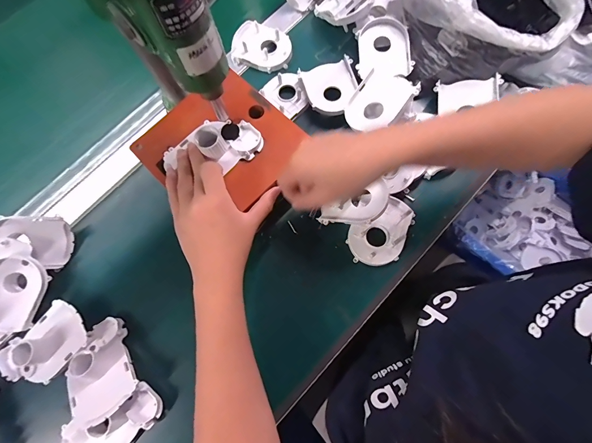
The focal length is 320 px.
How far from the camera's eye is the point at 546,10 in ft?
1.27

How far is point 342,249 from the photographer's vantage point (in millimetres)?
382

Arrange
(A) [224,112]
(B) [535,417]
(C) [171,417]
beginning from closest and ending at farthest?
(B) [535,417] → (A) [224,112] → (C) [171,417]

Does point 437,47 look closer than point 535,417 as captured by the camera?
No

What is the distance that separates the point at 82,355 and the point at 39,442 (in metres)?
0.12

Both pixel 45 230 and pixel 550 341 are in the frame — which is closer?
pixel 550 341

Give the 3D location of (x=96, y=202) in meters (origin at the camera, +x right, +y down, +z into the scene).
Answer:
(-0.264, -0.026, 0.419)

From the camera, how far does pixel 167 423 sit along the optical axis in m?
0.34

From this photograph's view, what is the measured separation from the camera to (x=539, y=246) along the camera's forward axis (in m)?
0.73

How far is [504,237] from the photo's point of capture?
28.68 inches

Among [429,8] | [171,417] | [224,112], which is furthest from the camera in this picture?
[429,8]

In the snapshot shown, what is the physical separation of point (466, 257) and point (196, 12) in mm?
525

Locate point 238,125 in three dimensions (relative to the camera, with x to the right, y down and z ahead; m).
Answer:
(-0.063, -0.105, 0.347)

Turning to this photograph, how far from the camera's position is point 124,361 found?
340 millimetres

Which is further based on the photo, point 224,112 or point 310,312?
point 310,312

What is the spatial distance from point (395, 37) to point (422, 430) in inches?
17.39

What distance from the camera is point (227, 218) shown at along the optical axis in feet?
1.00

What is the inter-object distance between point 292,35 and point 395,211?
302 mm

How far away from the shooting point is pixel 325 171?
0.933 feet

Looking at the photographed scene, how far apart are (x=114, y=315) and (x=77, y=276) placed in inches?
3.06

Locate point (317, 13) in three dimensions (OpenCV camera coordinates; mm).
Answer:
(31, -294, 447)

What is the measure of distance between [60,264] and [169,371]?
188mm

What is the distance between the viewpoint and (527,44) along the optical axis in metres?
0.36
